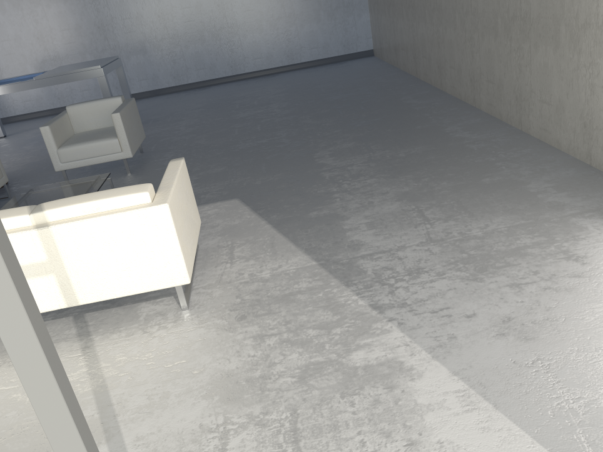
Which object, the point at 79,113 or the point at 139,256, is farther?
the point at 79,113

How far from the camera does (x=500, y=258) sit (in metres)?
2.80

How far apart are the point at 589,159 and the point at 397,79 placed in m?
4.12

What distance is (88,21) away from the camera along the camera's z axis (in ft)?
29.9

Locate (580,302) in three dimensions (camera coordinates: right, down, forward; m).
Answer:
(1.19, 0.33, 2.36)

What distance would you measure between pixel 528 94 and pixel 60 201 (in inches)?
139

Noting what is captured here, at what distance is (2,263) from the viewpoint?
2.49ft

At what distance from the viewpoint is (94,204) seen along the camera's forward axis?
264 centimetres

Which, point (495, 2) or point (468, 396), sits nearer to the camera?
point (468, 396)

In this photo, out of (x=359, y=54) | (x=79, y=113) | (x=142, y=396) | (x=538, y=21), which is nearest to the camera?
(x=142, y=396)

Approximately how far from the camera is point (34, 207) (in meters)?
2.71

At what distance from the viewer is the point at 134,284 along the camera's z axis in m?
2.75

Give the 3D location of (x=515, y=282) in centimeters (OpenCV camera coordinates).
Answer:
(100, 27, 258)

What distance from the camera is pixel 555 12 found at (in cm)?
376

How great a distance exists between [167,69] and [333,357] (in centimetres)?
828

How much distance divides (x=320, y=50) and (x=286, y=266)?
24.0 ft

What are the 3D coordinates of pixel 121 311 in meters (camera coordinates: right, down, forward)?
(-0.96, 0.45, 2.96)

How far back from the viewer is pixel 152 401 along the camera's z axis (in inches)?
88.5

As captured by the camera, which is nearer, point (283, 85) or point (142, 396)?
point (142, 396)

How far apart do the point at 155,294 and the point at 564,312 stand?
80.7 inches

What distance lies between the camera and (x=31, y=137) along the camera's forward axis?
8.08 meters

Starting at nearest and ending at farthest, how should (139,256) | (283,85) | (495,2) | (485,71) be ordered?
(139,256), (495,2), (485,71), (283,85)

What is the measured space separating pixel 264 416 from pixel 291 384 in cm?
18
